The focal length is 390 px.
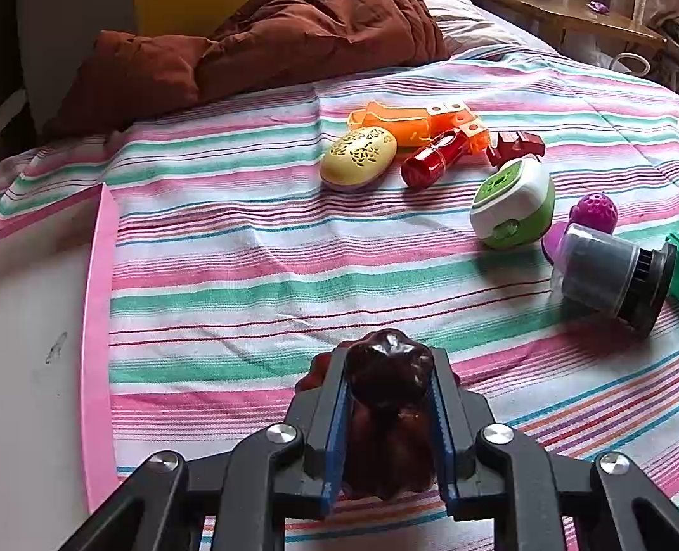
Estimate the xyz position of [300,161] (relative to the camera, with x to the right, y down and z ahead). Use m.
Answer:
(-0.032, -0.088, 0.296)

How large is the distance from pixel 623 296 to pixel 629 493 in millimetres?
145

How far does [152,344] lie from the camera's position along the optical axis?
0.626ft

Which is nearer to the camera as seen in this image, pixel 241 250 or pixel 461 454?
pixel 461 454

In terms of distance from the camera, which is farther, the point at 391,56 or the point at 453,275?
the point at 391,56

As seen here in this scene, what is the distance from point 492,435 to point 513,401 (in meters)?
0.10

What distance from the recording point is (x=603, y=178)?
0.911 feet

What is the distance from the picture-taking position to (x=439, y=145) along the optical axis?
270 millimetres

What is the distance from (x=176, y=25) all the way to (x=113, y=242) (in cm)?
77.4

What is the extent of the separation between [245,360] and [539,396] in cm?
14.3

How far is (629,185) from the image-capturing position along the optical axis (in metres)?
0.27

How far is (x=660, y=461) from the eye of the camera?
0.12 meters

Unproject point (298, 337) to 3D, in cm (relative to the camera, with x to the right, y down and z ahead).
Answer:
(-2.1, 3.1, 19.3)

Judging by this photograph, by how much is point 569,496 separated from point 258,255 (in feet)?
0.67

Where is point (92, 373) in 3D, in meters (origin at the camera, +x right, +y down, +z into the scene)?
(-0.118, 0.047, 0.154)

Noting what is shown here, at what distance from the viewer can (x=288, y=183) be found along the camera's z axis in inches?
11.05

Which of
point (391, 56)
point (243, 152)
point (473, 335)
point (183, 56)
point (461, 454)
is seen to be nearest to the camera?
point (461, 454)

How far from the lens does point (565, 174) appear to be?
279 mm

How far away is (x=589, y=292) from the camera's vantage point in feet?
0.57

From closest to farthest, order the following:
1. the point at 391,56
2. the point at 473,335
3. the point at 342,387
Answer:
the point at 342,387
the point at 473,335
the point at 391,56

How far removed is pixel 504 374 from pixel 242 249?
16.5 cm

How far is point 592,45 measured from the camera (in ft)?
2.48

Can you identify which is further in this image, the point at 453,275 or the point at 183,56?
the point at 183,56
